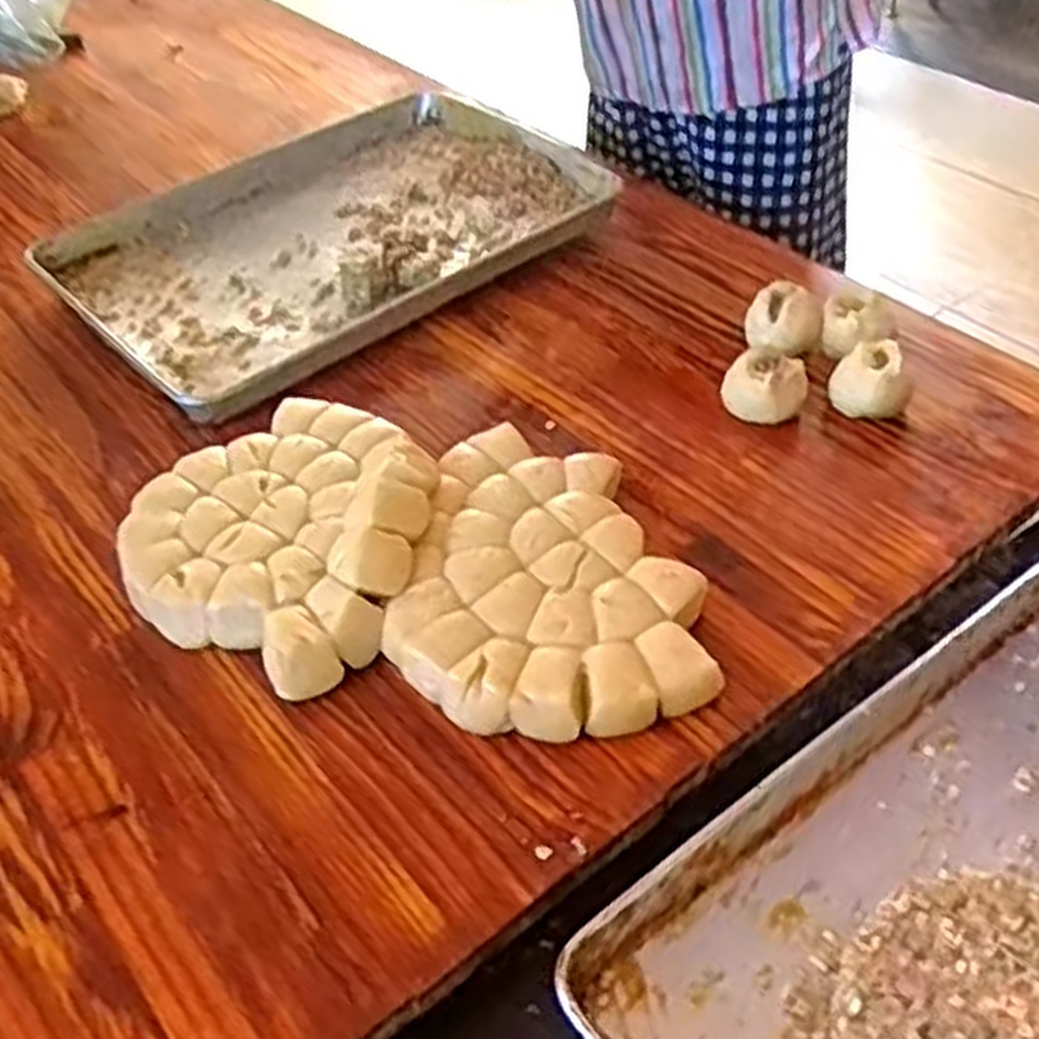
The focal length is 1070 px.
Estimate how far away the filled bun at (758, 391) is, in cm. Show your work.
Edges: (720, 386), (809, 386)
Real size ~ 8.5 cm
Apparent size = 809 - 720 = 89 px
Distance = focal length * real size / apparent size = 1070 * 8.5 / 89 = 102.2 cm
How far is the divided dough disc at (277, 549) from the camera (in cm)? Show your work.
Edges: (319, 398), (193, 649)
Real size ~ 23.6 cm
Apparent size = sqrt((319 - 193)**2 + (649 - 398)**2) = 281 px
Distance = focal length * real size / apparent size = 1070 * 23.6 / 281 = 89.9 cm
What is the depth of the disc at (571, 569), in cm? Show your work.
Edges: (388, 601), (705, 599)
Real size ~ 25.4 cm
Apparent size = sqrt((705 - 388)**2 + (601 - 599)**2) = 317 px
Distance = focal length * real size / apparent size = 1070 * 25.4 / 317 = 85.7 cm
